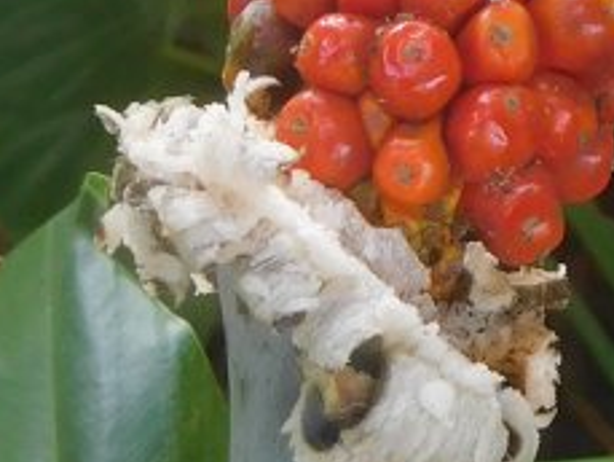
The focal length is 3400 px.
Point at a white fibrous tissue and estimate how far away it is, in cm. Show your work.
Location: (336, 299)
Edges: (100, 111), (534, 449)
Span in pixels = √((534 − 100)² + (449 − 111)²) = 550 px
Actual span ≈ 5.4 cm
Depth = focal length × actual span ÷ span in pixels = 3400 × 5.4 ÷ 550 = 33.4 cm
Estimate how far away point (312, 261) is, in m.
0.327
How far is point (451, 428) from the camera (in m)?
0.332
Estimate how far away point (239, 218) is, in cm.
32.8
